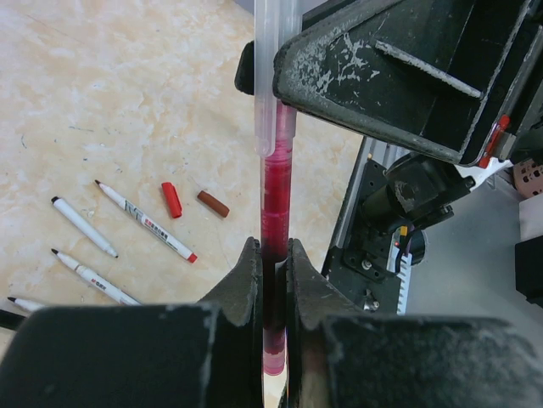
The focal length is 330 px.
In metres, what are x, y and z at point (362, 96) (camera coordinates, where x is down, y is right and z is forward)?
(-0.032, 0.026, 0.097)

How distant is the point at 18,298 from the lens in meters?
0.280

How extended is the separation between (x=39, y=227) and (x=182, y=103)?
22.7 cm

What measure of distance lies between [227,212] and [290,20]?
325 millimetres

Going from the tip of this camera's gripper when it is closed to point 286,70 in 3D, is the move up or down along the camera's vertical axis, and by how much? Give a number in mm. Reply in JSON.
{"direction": "up", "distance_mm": 51}

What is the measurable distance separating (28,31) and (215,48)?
237mm

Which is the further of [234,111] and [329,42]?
[234,111]

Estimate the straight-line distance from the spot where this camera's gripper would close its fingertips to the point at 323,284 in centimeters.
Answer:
5.7

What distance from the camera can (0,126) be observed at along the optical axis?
0.333m

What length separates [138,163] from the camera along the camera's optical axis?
14.98 inches

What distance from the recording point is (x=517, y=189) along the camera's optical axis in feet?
2.372

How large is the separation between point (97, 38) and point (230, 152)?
0.225 metres

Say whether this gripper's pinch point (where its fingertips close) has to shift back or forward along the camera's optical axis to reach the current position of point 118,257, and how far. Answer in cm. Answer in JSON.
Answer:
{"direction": "forward", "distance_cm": 18.0}

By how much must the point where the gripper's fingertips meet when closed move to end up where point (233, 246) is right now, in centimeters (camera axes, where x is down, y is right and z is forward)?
(3.0, -5.0, 24.1)

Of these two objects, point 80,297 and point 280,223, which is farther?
point 80,297

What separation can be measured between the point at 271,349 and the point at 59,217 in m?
0.291

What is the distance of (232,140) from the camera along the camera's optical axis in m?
0.452

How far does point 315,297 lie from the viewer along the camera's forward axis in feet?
0.274

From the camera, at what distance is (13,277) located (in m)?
0.288

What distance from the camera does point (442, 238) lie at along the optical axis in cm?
55.4

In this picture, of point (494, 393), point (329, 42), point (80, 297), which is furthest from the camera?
point (80, 297)

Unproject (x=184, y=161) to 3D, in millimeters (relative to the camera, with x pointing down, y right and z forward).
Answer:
(-53, -112, 408)

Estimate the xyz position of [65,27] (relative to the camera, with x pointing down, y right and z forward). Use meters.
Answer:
(-0.222, -0.264, 0.411)

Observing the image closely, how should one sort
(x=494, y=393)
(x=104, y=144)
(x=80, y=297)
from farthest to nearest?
(x=104, y=144)
(x=80, y=297)
(x=494, y=393)

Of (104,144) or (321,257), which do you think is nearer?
(104,144)

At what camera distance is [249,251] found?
0.126m

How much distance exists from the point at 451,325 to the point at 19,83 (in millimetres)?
464
